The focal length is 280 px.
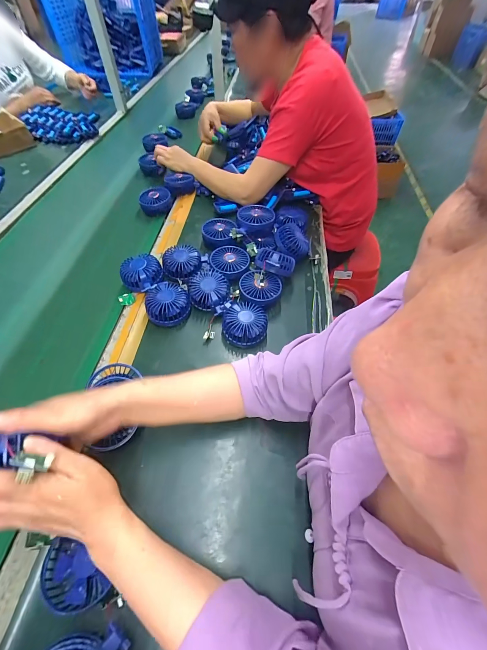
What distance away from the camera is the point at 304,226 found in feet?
2.409

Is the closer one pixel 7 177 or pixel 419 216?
pixel 7 177

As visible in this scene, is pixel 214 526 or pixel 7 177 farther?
pixel 7 177

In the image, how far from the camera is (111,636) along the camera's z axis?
0.292m

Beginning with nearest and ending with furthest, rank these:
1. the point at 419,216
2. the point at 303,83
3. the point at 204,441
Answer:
the point at 204,441, the point at 303,83, the point at 419,216

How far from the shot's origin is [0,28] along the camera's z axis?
99.1 cm

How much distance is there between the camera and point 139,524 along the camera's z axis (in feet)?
0.979

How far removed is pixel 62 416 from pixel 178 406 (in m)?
0.126

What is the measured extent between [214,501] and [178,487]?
54mm

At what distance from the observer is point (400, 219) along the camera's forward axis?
1.852 metres

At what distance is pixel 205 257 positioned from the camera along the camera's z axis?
0.645 metres

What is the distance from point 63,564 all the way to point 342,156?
955 millimetres

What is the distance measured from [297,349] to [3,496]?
0.326 metres

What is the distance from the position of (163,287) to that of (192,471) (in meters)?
0.338

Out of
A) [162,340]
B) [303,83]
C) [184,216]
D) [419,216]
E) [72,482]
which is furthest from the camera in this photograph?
[419,216]

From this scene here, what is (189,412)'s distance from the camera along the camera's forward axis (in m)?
0.377

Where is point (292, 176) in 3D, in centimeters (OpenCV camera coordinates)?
(13.5, -40.7, 78.0)

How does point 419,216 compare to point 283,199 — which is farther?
point 419,216

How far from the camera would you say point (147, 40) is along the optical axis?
1411 mm

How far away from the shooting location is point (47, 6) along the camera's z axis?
49.25 inches

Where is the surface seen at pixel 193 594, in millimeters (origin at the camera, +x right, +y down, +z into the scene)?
(-48, 260, 276)

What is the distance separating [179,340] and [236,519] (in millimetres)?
308

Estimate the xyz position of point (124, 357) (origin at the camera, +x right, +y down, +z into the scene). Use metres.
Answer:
(-0.213, 0.058, 0.509)
